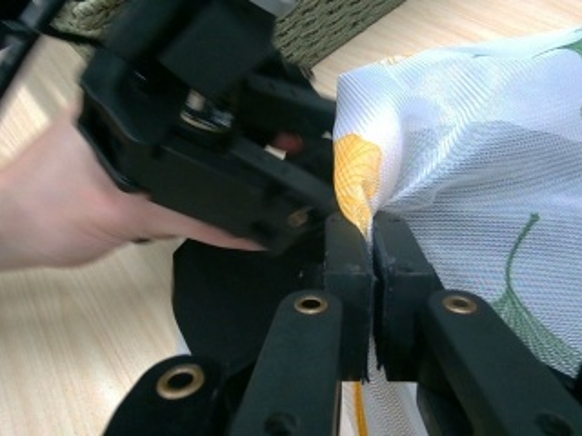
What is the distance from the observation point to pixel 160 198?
14.8 centimetres

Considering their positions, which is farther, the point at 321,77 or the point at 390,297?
the point at 321,77

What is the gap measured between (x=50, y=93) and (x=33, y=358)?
25.2 cm

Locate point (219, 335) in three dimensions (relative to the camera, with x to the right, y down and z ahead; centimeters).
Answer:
(-4.0, 6.7, 23.0)

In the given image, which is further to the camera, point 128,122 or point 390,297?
point 128,122

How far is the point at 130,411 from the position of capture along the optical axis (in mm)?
55

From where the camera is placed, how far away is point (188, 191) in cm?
14.5

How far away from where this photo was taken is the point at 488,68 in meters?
0.17

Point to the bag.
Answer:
[524,182]

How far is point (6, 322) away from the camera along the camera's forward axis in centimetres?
26.8

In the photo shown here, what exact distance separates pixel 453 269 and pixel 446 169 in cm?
4.9

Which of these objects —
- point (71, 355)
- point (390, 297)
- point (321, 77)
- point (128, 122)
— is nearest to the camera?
point (390, 297)

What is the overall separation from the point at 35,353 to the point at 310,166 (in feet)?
0.69

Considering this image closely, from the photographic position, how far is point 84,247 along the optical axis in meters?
0.18

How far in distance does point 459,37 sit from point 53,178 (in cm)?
30.6

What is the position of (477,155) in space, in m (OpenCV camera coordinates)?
(0.080, -0.027, 0.163)

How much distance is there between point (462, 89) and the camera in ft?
0.54

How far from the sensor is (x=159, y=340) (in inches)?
9.35
